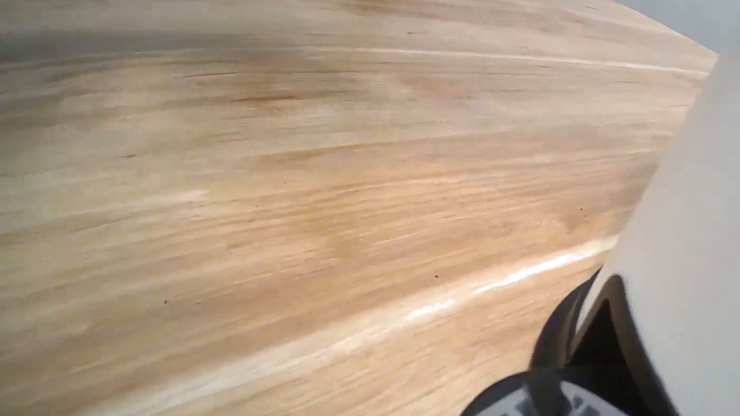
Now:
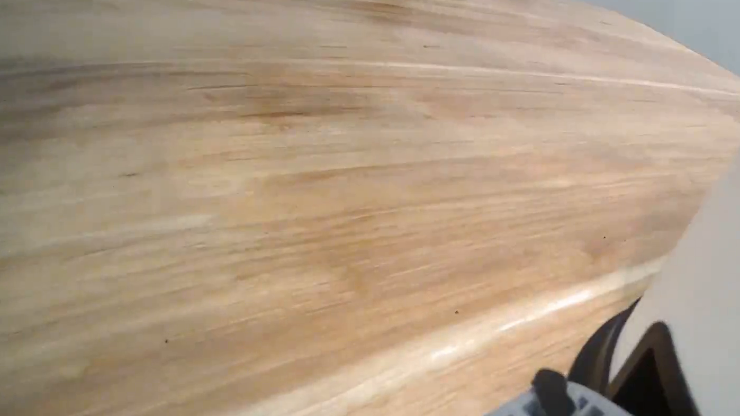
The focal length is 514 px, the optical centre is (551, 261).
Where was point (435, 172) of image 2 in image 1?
[418, 150]
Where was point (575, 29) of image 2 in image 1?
[561, 14]
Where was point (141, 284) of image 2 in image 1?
[142, 252]
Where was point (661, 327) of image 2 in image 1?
[614, 281]
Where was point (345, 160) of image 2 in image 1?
[332, 139]
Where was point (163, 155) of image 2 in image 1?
[160, 137]
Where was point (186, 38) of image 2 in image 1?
[178, 29]
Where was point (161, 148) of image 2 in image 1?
[158, 132]
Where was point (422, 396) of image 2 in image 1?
[403, 349]
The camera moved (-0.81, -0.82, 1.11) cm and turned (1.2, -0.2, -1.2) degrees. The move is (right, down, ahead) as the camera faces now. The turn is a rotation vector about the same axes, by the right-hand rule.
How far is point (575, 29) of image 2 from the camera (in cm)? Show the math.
Same point in image 1: (561, 14)
Lens distortion: small
Corrected for the turn = (561, 14) rotated by (-1.2, 0.2, 1.2) degrees = (568, 27)
Parallax in x = 568 − 575 = -7 px, too small to triangulate
Estimated depth ≈ 60.3 cm
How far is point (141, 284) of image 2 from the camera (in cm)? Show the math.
Same point in image 1: (142, 252)
Lens distortion: too large to triangulate
Estimated depth ≈ 12.3 cm
